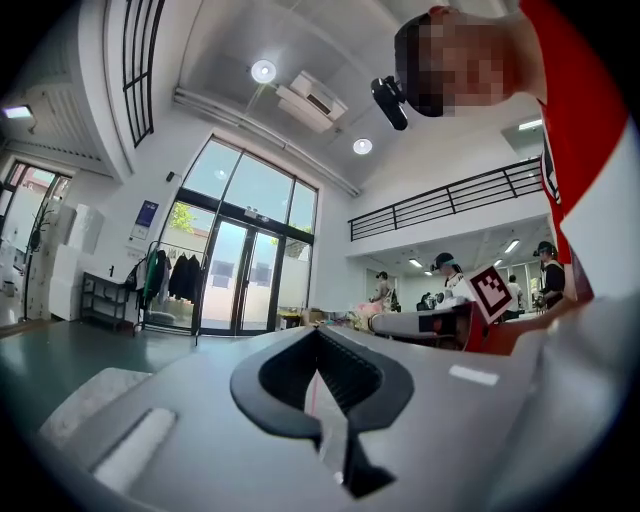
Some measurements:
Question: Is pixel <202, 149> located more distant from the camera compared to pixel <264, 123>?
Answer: no

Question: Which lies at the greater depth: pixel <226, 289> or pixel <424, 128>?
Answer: pixel <424, 128>

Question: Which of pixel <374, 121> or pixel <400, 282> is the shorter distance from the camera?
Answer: pixel <374, 121>

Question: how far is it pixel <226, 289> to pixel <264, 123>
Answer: 4.19 m

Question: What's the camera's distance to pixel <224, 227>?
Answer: 2.78 m

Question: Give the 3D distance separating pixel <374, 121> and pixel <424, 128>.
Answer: 1.65 m

